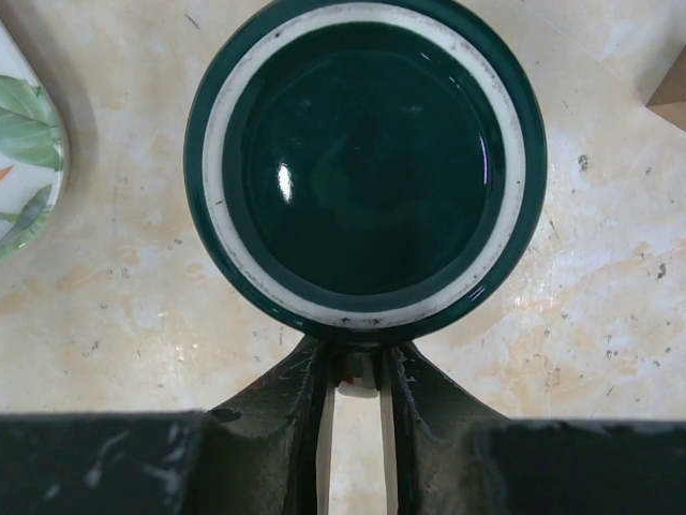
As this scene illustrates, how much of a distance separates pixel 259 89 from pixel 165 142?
101 millimetres

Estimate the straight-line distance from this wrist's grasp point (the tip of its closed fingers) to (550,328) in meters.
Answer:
0.093

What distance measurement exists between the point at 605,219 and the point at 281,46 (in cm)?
14.5

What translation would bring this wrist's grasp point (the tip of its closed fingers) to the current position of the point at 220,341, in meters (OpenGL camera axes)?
(-0.059, -0.016, -0.058)

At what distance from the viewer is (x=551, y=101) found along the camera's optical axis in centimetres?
16.9

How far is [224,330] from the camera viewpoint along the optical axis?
0.675ft

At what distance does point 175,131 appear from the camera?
0.610 ft

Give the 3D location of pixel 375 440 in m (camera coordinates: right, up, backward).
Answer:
(0.015, -0.084, -0.212)

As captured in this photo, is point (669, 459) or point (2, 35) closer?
point (669, 459)

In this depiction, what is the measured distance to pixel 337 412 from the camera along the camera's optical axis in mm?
211

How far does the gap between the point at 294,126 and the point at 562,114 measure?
0.118m

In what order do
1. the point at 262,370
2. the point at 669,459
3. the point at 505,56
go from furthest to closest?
1. the point at 262,370
2. the point at 505,56
3. the point at 669,459

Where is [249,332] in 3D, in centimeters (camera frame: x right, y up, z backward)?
(-4.1, -3.2, -20.5)

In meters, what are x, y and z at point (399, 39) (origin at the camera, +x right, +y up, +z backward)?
(0.012, 0.046, -0.098)

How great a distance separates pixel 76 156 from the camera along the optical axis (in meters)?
0.192

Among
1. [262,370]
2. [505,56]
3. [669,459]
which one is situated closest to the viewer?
[669,459]

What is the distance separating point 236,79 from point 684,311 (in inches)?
7.68

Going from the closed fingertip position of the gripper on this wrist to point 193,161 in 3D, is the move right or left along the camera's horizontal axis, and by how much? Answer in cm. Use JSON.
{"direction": "left", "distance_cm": 3.8}

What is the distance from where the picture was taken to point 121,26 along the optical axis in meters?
0.178

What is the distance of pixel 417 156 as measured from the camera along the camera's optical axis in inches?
4.04

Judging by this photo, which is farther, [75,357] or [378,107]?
[75,357]

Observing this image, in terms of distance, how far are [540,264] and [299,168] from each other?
0.123 meters

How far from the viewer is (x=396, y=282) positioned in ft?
0.353

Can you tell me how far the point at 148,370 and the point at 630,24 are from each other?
0.241 m

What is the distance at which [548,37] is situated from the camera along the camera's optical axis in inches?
6.45

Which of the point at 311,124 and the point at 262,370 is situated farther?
the point at 262,370

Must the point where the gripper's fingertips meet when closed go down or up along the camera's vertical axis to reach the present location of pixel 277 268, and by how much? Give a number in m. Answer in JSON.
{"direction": "up", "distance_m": 0.019}
